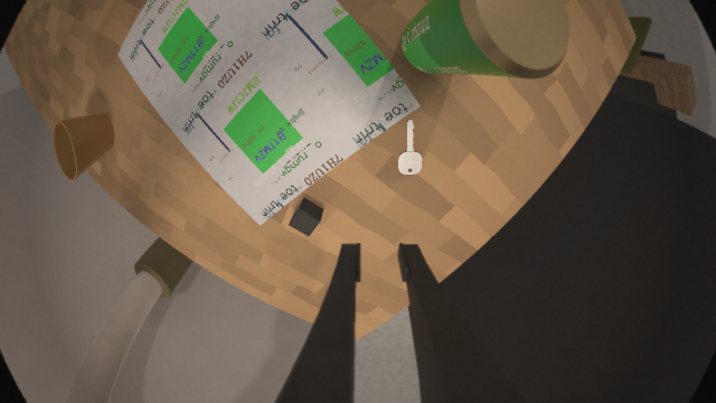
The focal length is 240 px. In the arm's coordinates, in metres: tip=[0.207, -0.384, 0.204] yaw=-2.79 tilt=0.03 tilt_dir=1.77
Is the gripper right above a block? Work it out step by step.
Block: at (307, 217)
Where the gripper would land: (369, 154)
Offset right in the picture ~ -0.058 m
Offset up in the picture ~ -0.056 m
Picture right, in the arm's axes = (cos(yaw), sin(yaw)) = (cos(-2.79), sin(-2.79)) = (-0.939, -0.344)
Picture up, in the arm's axes = (-sin(yaw), cos(yaw)) = (0.344, -0.939)
Move = offset right * picture right + offset up * picture up = -0.058 * (-0.939, -0.344) + (-0.056) * (0.344, -0.939) = (0.035, 0.073) m
Goal = tip + move = (0.207, -0.384) + (0.035, 0.073) = (0.242, -0.311) m
Distance to move = sqrt(0.035**2 + 0.073**2) = 0.081 m
Lined up (within 0.02 m)? 0.081 >= 0.02, so no
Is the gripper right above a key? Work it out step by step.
Key: at (410, 155)
Where the gripper would land: (369, 154)
Offset right in the picture ~ 0.037 m
Offset up in the picture ~ 0.001 m
Picture right, in the arm's axes = (cos(yaw), sin(yaw)) = (cos(-2.79), sin(-2.79)) = (-0.939, -0.344)
Picture up, in the arm's axes = (-sin(yaw), cos(yaw)) = (0.344, -0.939)
Move = offset right * picture right + offset up * picture up = 0.037 * (-0.939, -0.344) + 0.001 * (0.344, -0.939) = (-0.034, -0.014) m
Goal = tip + move = (0.207, -0.384) + (-0.034, -0.014) = (0.173, -0.398) m
Distance to move = sqrt((-0.034)**2 + (-0.014)**2) = 0.037 m
Lined up (within 0.02 m)? 0.037 >= 0.02, so no
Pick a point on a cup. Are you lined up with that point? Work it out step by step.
Cup: at (96, 148)
Where the gripper would land: (369, 154)
Offset right in the picture ~ -0.336 m
Offset up in the picture ~ 0.038 m
Picture right, in the arm's axes = (cos(yaw), sin(yaw)) = (cos(-2.79), sin(-2.79)) = (-0.939, -0.344)
Picture up, in the arm's axes = (-sin(yaw), cos(yaw)) = (0.344, -0.939)
Move = offset right * picture right + offset up * picture up = -0.336 * (-0.939, -0.344) + 0.038 * (0.344, -0.939) = (0.329, 0.080) m
Goal = tip + move = (0.207, -0.384) + (0.329, 0.080) = (0.536, -0.304) m
Distance to move = sqrt(0.329**2 + 0.080**2) = 0.339 m
Lined up (within 0.02 m)? 0.339 >= 0.02, so no
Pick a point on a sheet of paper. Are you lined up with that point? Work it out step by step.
Sheet of paper: at (264, 90)
Where the gripper would land: (369, 154)
Offset right in the picture ~ -0.095 m
Offset up in the picture ~ 0.061 m
Picture right, in the arm's axes = (cos(yaw), sin(yaw)) = (cos(-2.79), sin(-2.79)) = (-0.939, -0.344)
Picture up, in the arm's axes = (-sin(yaw), cos(yaw)) = (0.344, -0.939)
Move = offset right * picture right + offset up * picture up = -0.095 * (-0.939, -0.344) + 0.061 * (0.344, -0.939) = (0.110, -0.025) m
Goal = tip + move = (0.207, -0.384) + (0.110, -0.025) = (0.317, -0.409) m
Distance to move = sqrt(0.110**2 + (-0.025)**2) = 0.113 m
Lined up (within 0.02 m)? 0.113 >= 0.02, so no
